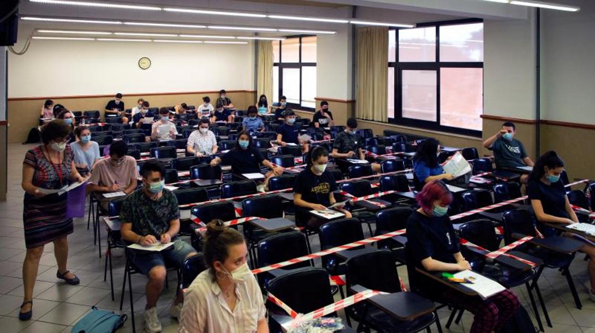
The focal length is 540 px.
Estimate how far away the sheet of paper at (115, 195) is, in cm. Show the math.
Endpoints: (102, 196), (125, 193)
True size ≈ 25.8 cm
Size in pixels = √((125 - 102)² + (196 - 193)²) = 23 px
Depth = focal length × true size / size in pixels = 540 × 25.8 / 23 = 605.7 cm
